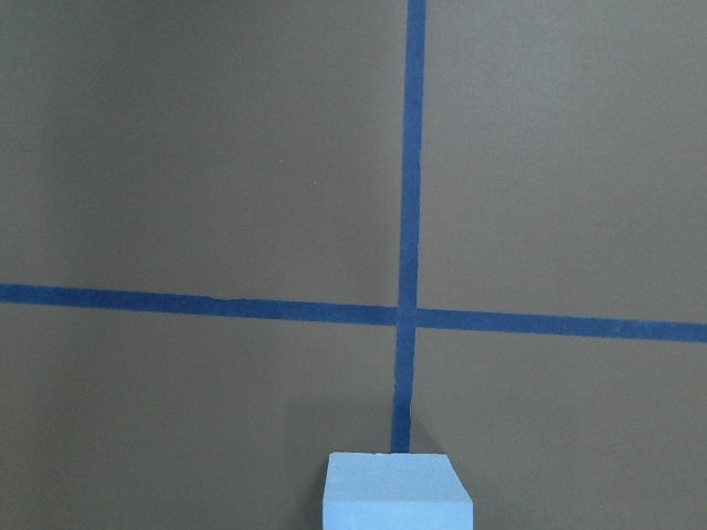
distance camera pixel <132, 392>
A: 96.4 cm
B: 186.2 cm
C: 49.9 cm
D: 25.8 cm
D
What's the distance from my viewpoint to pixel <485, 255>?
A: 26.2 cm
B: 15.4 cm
A
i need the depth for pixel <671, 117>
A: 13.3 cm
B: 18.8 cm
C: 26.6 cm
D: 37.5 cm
C
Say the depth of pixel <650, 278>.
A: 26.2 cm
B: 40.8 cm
A
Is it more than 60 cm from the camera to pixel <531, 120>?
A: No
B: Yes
A
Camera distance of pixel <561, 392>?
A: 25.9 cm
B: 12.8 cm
A
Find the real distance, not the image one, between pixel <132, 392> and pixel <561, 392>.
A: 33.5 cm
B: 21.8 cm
B
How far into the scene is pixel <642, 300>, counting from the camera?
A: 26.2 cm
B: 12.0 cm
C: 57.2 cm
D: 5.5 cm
A
